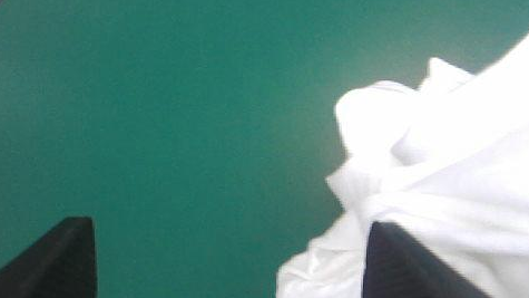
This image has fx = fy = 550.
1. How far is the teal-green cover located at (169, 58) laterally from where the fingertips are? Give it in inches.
1.5 to the left
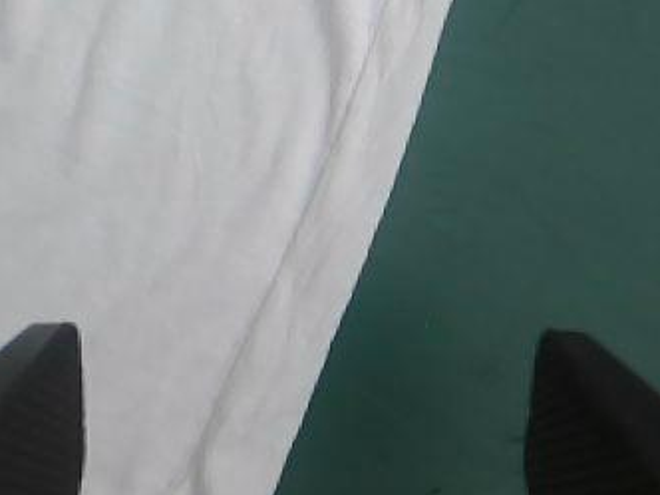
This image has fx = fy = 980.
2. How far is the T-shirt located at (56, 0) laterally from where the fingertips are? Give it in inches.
3.4 to the left
